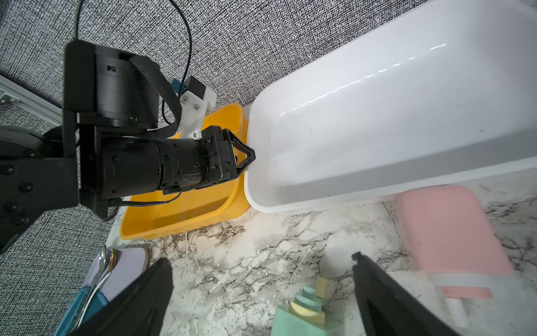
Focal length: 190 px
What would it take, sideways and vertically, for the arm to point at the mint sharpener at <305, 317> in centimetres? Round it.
right: 4, down: 11
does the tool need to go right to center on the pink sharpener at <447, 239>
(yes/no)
Yes
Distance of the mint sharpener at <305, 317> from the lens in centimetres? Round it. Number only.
18
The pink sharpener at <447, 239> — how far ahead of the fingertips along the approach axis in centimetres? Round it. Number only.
4
